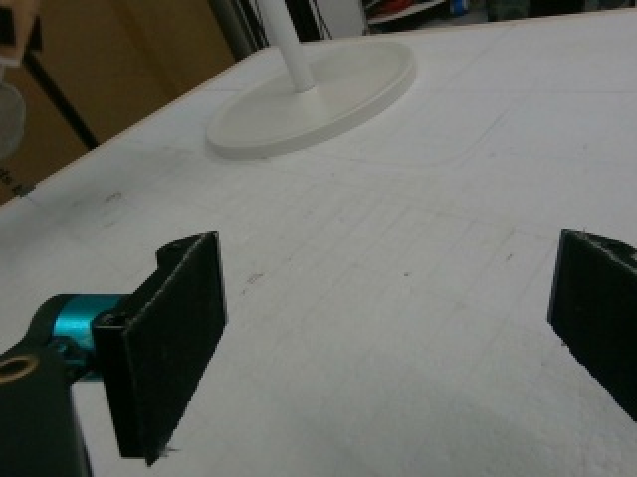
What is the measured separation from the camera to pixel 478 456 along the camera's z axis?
125mm

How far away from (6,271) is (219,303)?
34.3 centimetres

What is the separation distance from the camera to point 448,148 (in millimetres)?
263

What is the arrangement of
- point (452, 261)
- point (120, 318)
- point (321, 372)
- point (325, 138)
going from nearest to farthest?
point (120, 318)
point (321, 372)
point (452, 261)
point (325, 138)

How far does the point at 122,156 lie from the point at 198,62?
4.691 ft

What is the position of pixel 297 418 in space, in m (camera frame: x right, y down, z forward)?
(-0.007, 0.065, 0.157)

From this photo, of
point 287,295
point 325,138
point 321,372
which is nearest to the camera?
point 321,372

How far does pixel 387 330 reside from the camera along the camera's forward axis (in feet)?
0.566

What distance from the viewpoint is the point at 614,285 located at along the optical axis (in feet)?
0.254

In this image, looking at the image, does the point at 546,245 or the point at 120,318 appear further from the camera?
the point at 546,245

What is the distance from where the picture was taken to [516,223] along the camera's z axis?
192 millimetres

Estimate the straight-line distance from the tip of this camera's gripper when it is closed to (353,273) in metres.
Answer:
0.095

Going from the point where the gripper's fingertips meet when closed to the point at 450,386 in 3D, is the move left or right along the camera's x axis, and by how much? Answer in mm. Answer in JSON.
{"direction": "right", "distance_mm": 30}

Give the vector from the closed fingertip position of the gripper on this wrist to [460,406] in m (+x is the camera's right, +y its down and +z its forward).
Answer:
(0.032, 0.048, 0.027)

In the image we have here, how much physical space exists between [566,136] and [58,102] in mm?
1569

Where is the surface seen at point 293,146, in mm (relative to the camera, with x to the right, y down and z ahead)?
(-19, -72, 338)

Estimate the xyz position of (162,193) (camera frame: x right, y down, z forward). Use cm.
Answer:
(-12.9, -3.7, 36.7)

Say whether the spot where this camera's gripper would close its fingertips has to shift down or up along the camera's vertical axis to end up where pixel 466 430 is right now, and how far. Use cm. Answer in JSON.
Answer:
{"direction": "down", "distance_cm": 5.3}

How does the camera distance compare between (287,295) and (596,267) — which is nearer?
(596,267)

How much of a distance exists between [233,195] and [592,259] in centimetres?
26.2

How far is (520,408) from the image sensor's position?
0.131 m

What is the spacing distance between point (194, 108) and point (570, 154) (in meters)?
0.450

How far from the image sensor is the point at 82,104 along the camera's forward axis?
148.2cm

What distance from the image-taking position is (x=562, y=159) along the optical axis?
21.5 cm

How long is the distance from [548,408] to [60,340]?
13.0 centimetres

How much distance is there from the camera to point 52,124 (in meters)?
1.428
